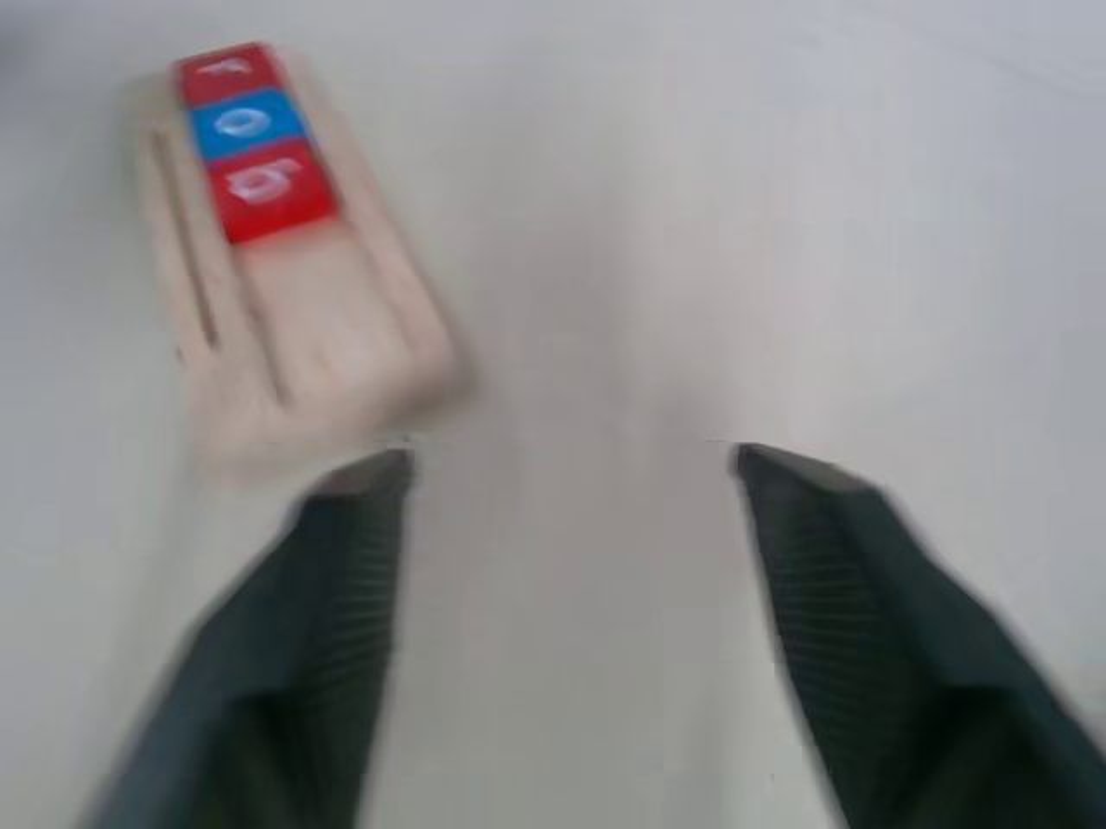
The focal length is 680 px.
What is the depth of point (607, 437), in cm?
17.0
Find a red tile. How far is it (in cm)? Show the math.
Location: (270, 189)
Edge pixels: (216, 205), (324, 173)
Span in pixels = √((324 − 216)² + (205 − 173)²) = 113 px
Actual span ≈ 3.0 cm
Distance = focal length × actual span / span in pixels = 680 × 3.0 / 113 = 18.1 cm
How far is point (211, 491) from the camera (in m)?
0.15
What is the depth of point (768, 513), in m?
0.09
